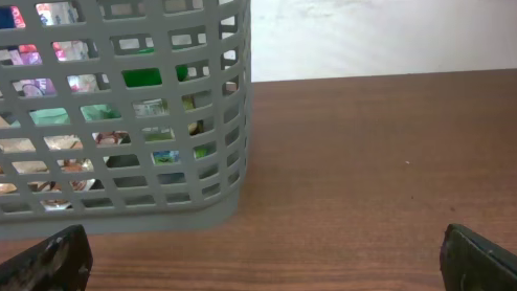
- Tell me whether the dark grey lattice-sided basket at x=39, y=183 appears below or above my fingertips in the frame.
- Above
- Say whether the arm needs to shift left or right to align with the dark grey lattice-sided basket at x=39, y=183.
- Left
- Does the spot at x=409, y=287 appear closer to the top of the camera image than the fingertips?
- No
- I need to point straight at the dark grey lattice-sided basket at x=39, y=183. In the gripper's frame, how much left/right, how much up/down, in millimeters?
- Left: 202 mm, down: 104 mm
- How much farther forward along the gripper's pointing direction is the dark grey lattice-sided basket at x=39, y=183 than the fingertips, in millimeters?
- 172 mm
